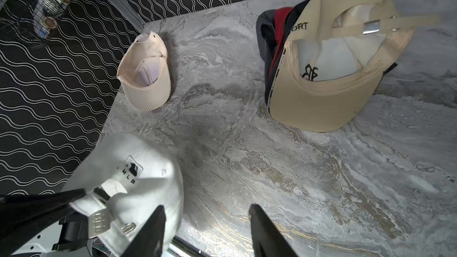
### whats the distance to the strap seen at (385, 26) from the gripper fingers
(1) 403 millimetres
(2) 229 millimetres
(1)

